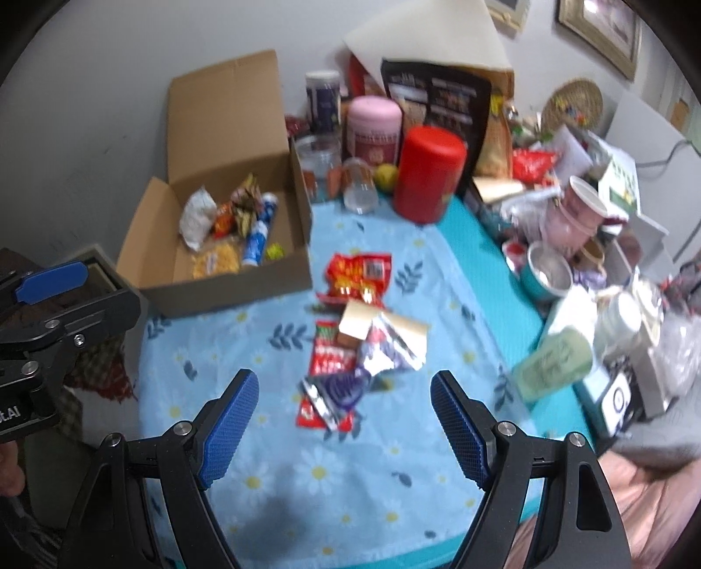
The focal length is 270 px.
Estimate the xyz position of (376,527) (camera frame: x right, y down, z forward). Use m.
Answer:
(0.033, 0.242, 0.207)

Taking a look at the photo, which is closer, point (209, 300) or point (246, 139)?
point (209, 300)

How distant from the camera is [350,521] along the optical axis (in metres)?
0.213

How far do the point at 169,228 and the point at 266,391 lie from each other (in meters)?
0.325

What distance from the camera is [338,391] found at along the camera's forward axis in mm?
256

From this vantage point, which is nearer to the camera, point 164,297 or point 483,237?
point 164,297

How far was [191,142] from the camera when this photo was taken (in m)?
0.371

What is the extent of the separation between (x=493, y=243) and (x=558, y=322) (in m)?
0.189

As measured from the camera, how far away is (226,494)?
0.723ft

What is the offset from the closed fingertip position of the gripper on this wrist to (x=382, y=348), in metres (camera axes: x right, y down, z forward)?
(0.035, 0.012, 0.129)

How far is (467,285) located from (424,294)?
2.78 inches

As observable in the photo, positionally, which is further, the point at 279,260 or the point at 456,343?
the point at 456,343

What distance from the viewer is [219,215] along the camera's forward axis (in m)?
0.403

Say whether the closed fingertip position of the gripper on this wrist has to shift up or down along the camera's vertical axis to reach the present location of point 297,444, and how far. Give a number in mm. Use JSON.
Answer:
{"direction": "down", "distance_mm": 124}

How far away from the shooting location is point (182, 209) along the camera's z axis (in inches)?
17.20

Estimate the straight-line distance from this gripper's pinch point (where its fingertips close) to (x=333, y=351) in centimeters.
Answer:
18.9

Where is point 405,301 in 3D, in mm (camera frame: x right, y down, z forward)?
(81, 4, 360)

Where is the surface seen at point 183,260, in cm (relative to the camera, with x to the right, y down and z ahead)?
(-27.4, -6.5, 39.6)

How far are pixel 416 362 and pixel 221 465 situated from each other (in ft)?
0.701

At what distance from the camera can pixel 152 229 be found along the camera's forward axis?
1.078ft

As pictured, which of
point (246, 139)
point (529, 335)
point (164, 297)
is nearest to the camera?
point (164, 297)

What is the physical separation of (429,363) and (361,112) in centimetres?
43.3

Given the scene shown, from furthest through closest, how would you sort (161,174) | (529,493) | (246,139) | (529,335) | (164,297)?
(161,174)
(246,139)
(529,335)
(164,297)
(529,493)

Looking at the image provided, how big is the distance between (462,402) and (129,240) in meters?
0.405

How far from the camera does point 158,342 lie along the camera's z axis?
1.044ft

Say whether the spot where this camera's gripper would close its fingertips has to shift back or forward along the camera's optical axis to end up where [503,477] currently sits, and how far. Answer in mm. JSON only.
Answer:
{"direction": "back", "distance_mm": 79}

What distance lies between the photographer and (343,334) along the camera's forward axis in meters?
0.295
